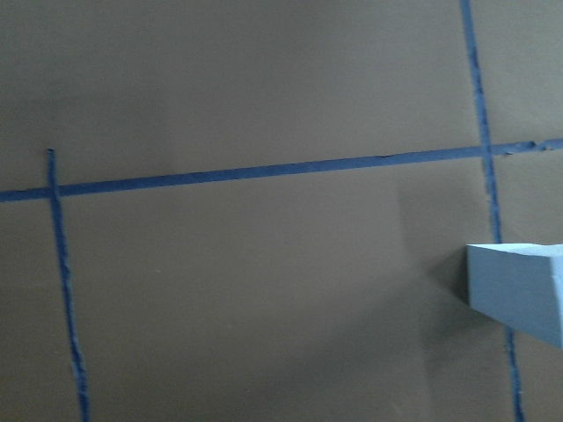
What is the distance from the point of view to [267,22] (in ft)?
1.214

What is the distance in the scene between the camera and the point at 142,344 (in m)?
0.366

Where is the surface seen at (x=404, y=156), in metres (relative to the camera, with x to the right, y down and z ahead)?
(0.114, -0.054, 0.381)

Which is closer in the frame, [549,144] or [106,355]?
[106,355]

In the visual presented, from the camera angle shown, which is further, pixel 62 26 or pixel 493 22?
pixel 493 22

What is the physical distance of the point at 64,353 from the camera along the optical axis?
1.186ft

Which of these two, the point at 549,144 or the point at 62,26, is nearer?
the point at 62,26

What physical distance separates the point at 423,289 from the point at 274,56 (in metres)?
0.255

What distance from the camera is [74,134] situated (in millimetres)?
360

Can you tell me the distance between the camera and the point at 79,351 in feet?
1.189

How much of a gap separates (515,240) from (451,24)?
8.39 inches

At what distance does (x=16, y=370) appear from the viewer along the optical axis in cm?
35.9

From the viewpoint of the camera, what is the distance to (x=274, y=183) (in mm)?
373

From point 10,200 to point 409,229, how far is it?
1.174ft

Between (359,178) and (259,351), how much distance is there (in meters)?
0.183

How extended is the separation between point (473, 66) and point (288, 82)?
0.175 metres

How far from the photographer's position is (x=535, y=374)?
39.2cm

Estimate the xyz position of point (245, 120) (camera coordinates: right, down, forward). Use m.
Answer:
(-0.033, -0.084, 0.370)

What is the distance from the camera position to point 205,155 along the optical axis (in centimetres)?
36.8

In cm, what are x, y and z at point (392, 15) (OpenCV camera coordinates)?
(10.3, -18.3, 37.8)

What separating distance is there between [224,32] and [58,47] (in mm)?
146
